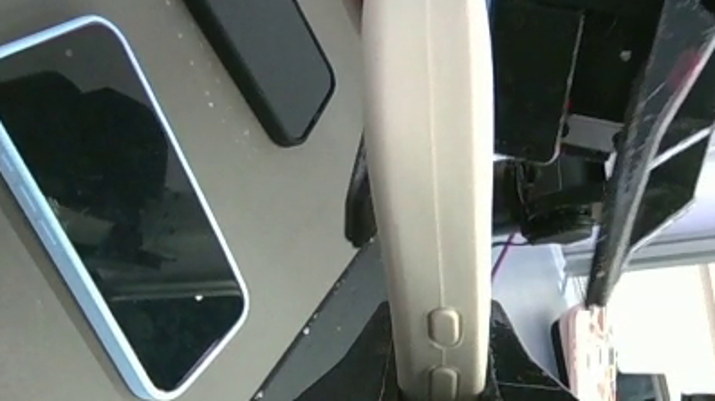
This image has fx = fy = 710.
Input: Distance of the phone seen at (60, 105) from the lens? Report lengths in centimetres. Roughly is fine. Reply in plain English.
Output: It's about 26 cm away.
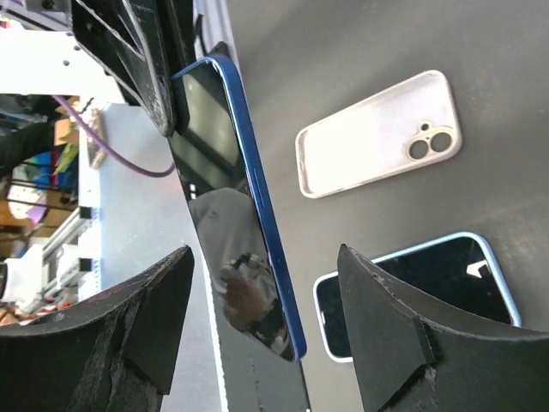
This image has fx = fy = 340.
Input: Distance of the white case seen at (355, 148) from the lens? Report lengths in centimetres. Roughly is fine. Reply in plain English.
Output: It's about 32 cm away.
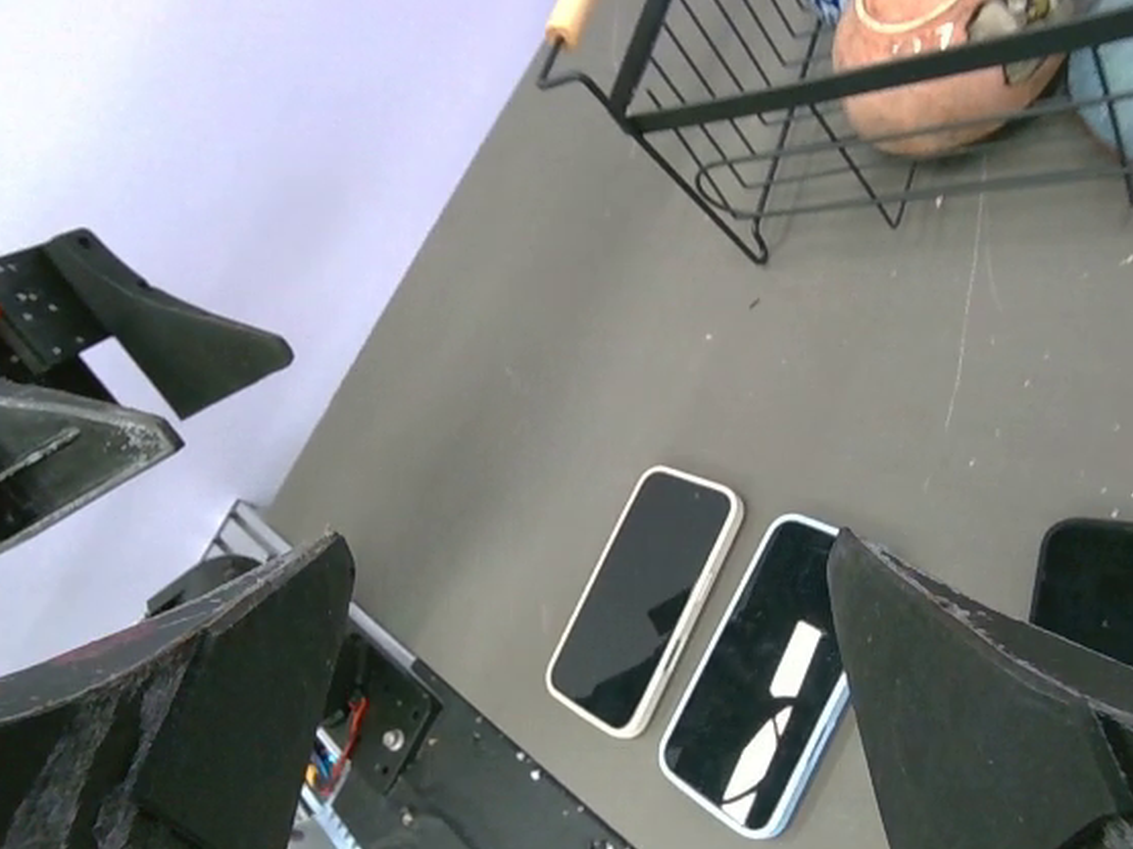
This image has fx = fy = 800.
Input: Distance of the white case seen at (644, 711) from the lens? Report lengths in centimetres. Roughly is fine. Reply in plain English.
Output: It's about 44 cm away.
